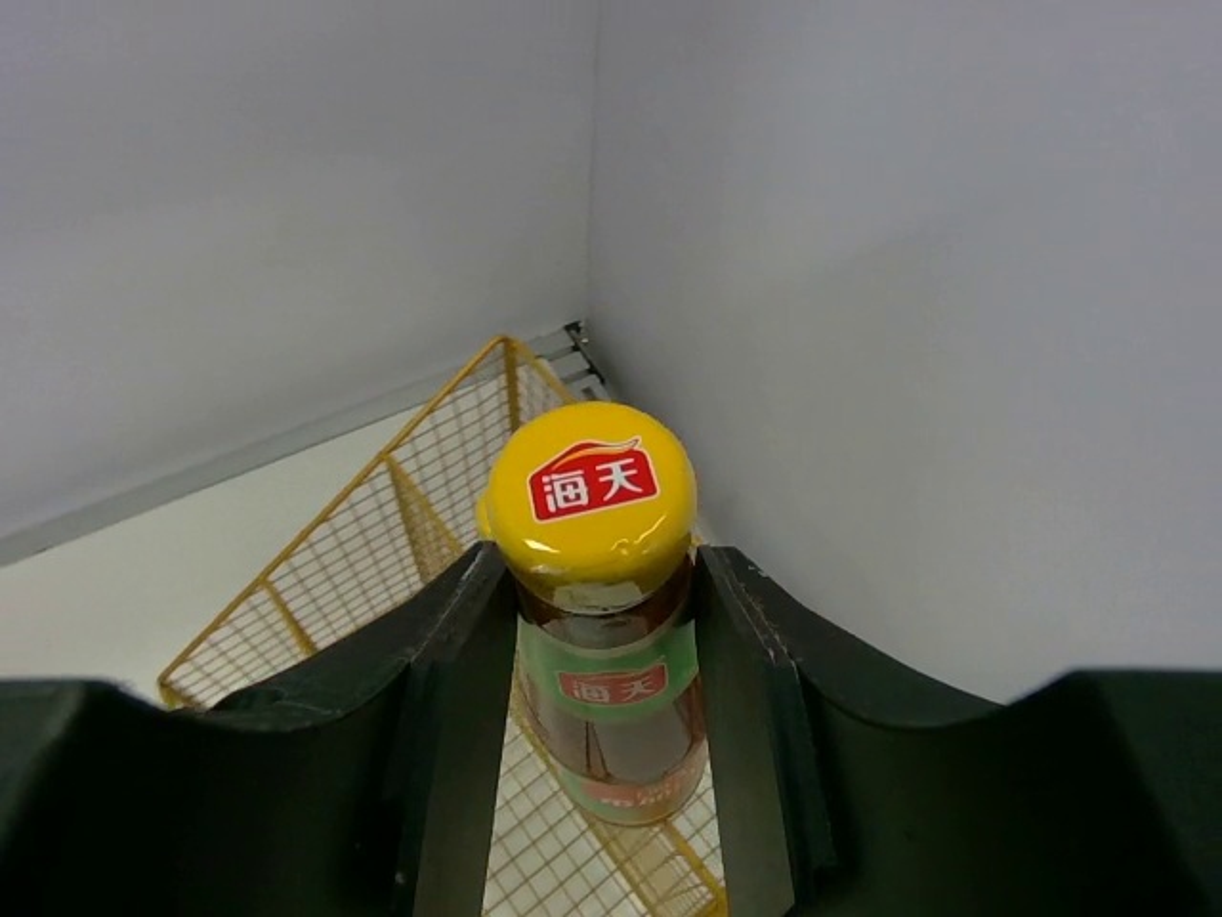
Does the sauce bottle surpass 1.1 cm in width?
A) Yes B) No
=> A
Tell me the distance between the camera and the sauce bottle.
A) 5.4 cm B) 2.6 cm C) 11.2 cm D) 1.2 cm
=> C
